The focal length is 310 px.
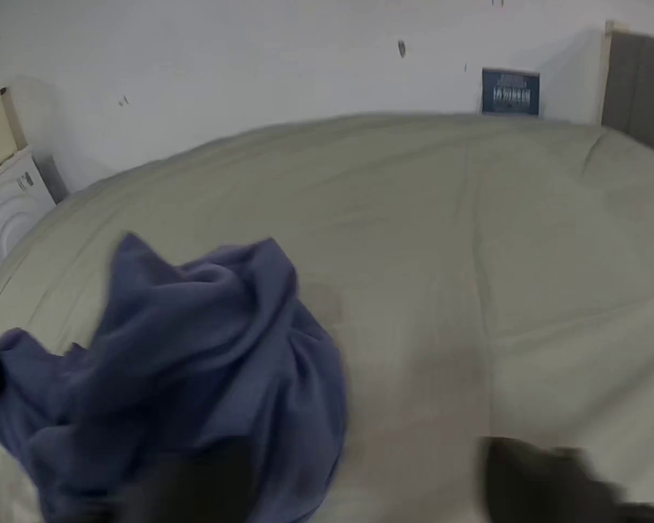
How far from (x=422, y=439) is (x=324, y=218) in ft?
0.814

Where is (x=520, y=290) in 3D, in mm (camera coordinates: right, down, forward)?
(145, 18, 201)

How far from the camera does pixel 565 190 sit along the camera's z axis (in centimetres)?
29.4

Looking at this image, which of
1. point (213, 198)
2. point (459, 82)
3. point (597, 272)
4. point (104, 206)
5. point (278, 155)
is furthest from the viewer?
point (459, 82)

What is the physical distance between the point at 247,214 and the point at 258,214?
0.79 inches

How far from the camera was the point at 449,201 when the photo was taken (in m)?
0.315

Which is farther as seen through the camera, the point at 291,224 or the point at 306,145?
the point at 306,145

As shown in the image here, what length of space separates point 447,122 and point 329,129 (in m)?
0.257

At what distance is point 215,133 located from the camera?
0.958m

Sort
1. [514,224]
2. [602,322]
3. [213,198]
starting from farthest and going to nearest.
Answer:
[213,198] → [514,224] → [602,322]

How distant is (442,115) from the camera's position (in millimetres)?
657

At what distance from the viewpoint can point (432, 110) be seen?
0.800m

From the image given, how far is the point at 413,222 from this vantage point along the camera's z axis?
0.296 meters

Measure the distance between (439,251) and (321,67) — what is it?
2.565 ft

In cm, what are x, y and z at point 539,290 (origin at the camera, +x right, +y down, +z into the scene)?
(16.1, 1.7, 19.6)

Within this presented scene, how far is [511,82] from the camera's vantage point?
0.686 metres

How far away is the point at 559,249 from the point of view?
0.222 meters

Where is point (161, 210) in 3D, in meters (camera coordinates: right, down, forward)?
(-0.289, -0.096, 0.491)

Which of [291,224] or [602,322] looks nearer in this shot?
[602,322]

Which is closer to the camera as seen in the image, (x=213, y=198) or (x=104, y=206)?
(x=213, y=198)

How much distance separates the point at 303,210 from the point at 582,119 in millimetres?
934

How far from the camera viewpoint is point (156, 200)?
0.550 metres

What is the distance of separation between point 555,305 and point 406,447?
15.1 centimetres
